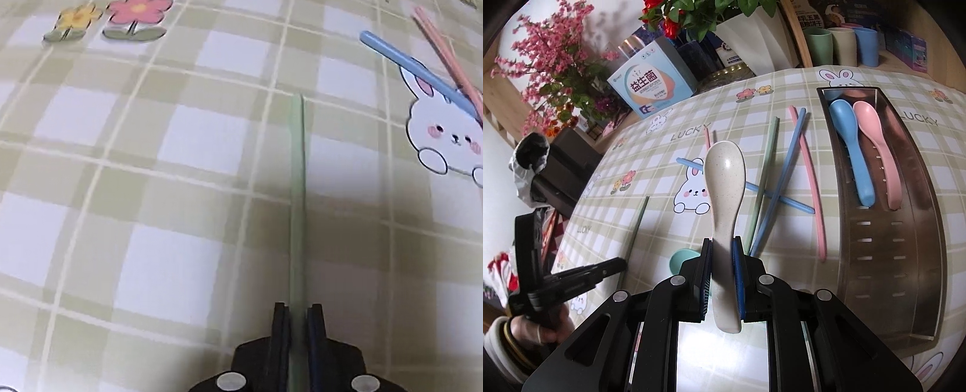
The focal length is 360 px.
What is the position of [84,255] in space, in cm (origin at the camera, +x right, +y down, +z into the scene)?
(-6.2, 2.2, 12.8)

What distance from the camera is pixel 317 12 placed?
0.22 metres

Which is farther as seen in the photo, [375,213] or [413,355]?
[375,213]

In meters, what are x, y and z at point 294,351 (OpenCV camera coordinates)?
(0.018, 0.056, 0.119)

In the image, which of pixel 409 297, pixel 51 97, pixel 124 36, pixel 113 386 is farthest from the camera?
pixel 124 36

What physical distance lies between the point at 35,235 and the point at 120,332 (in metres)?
0.05

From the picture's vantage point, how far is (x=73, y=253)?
0.419ft

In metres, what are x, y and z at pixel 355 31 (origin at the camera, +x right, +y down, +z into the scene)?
(0.072, -0.112, 0.214)

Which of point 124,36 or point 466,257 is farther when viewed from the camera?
point 124,36

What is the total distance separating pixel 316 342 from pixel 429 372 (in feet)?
0.23

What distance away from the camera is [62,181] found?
141 mm

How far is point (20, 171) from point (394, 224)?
171 millimetres

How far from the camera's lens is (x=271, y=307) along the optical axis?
0.13 m

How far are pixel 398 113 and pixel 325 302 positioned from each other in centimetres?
11.6

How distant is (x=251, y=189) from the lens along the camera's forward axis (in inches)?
5.87

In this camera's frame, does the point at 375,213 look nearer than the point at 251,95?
Yes

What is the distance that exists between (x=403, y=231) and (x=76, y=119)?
16.1 centimetres

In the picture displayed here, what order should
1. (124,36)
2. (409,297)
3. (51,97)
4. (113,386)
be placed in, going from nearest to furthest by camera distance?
1. (113,386)
2. (409,297)
3. (51,97)
4. (124,36)

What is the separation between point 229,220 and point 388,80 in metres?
0.13

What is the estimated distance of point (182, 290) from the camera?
127 mm

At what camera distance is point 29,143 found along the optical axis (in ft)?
0.48

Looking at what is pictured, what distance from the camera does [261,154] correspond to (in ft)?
0.52

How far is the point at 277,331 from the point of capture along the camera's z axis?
9.9 centimetres
